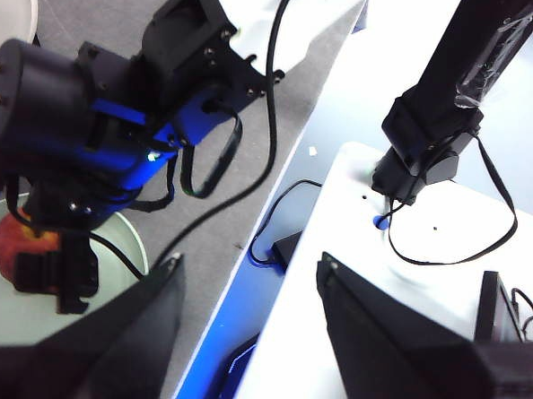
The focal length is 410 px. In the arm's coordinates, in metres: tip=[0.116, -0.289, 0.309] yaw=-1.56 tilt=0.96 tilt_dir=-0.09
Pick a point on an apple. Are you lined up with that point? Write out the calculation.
Apple: pixel (15, 242)
Where the gripper would land, going straight down: below the image
Offset right in the image ≈ -0.161 m
Offset up in the image ≈ 0.101 m
Image right, in the arm's axes = (cos(yaw), sin(yaw)) = (cos(-1.56), sin(-1.56)) = (0.011, -1.000)
Image up, in the arm's axes = (-sin(yaw), cos(yaw)) = (1.000, 0.011)
Move = offset right × image right + offset up × image up = -0.161 × (0.011, -1.000) + 0.101 × (1.000, 0.011) = (0.099, 0.162) m
Target = tip + move = (0.116, -0.289) + (0.099, 0.162) = (0.215, -0.127) m
Length of the move = √(0.099² + 0.162²) = 0.190 m
Lined up (within 0.02 m)? 0.190 ≥ 0.02, so no
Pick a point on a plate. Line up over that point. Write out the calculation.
Plate: pixel (130, 247)
Where the gripper would land, going straight down: below the image
Offset right in the image ≈ -0.090 m
Offset up in the image ≈ 0.145 m
Image right, in the arm's axes = (cos(yaw), sin(yaw)) = (cos(-1.56), sin(-1.56)) = (0.011, -1.000)
Image up, in the arm's axes = (-sin(yaw), cos(yaw)) = (1.000, 0.011)
Move = offset right × image right + offset up × image up = -0.090 × (0.011, -1.000) + 0.145 × (1.000, 0.011) = (0.144, 0.092) m
Target = tip + move = (0.116, -0.289) + (0.144, 0.092) = (0.260, -0.197) m
Length of the move = √(0.144² + 0.092²) = 0.171 m
Lined up already (within 0.02 m)? 0.171 ≥ 0.02, so no
